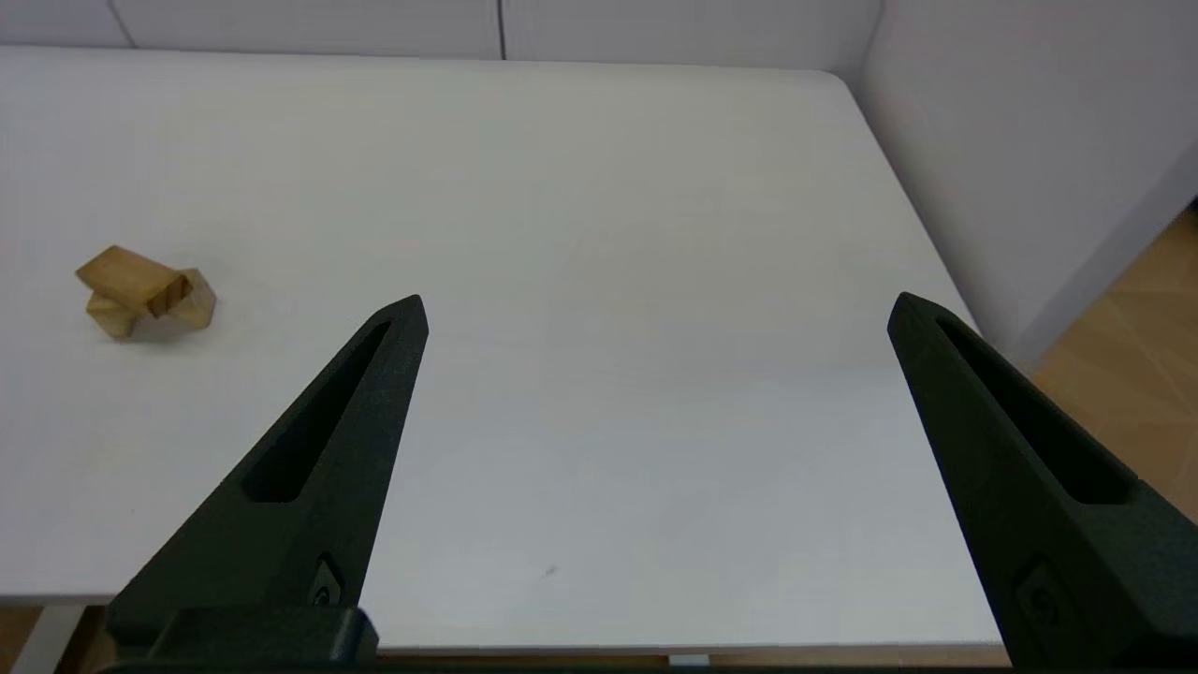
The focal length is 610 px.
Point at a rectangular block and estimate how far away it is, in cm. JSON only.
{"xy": [123, 274], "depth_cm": 36.0}
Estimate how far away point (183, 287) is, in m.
0.376
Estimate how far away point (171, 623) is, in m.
0.060
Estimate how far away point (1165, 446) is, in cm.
145.8
